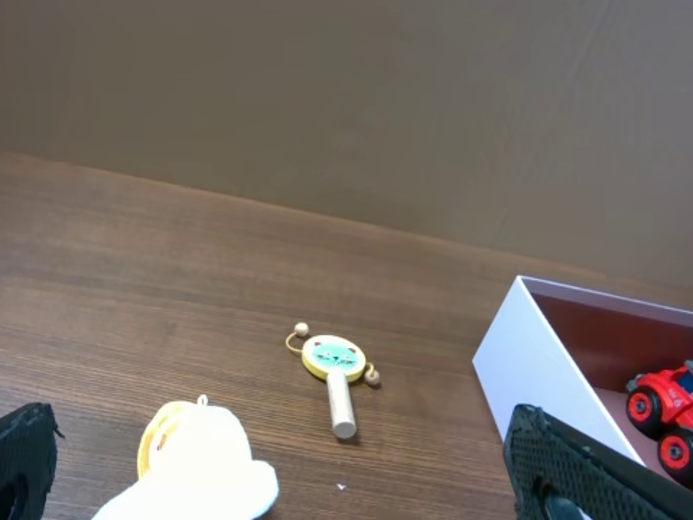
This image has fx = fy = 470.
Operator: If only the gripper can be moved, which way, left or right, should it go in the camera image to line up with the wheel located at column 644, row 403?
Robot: right
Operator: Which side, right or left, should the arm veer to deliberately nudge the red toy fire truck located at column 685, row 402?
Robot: right
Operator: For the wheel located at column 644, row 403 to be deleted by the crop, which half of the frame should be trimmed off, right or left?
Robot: right
